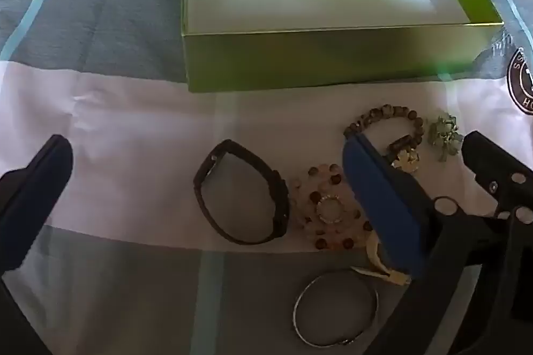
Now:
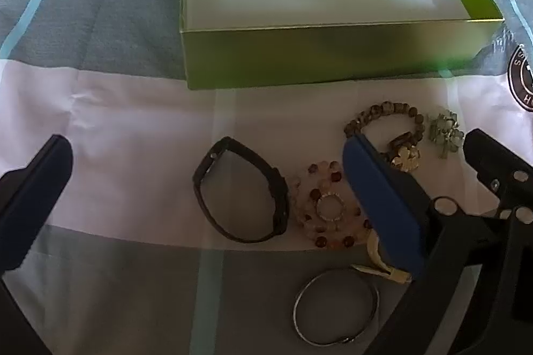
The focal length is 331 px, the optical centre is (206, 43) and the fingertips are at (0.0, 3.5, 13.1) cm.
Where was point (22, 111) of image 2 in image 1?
[23, 112]
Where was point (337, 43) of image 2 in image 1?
[337, 46]
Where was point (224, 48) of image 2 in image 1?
[225, 51]
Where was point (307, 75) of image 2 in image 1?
[307, 78]
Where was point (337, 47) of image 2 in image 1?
[337, 51]
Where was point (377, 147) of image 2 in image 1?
[378, 149]
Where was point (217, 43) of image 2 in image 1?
[219, 46]
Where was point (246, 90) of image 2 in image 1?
[247, 93]
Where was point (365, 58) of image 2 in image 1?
[369, 65]
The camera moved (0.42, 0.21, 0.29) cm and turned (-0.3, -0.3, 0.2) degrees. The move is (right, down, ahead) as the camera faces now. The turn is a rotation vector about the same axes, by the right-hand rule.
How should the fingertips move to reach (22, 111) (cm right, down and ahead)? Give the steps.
Same point in image 1: (23, 112)
Lens distortion: too large to triangulate
Depth by eye ~ 24.0 cm
Right of the camera ~ -15.4 cm
Down from the camera ~ 5.7 cm
Offset = (right, down, depth) - fingertips = (-15.4, 5.7, 24.0) - (0.0, 3.5, 13.1) = (-15.4, 2.2, 10.9) cm
Between the fingers? no
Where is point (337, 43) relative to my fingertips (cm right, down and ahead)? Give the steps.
Same point in image 1: (337, 46)
Lens distortion: small
Without the rotation = (337, 46) rotated by (0.3, 0.3, -0.2) degrees = (339, 44)
Shift in x = 339 - 337 = 2 px, too small to triangulate
Depth by eye ~ 21.0 cm
Right of the camera ~ 8.8 cm
Down from the camera ~ 0.0 cm
Offset = (right, down, depth) - fingertips = (8.8, 0.0, 21.0) - (0.0, 3.5, 13.1) = (8.8, -3.5, 7.9) cm
Between the fingers? no
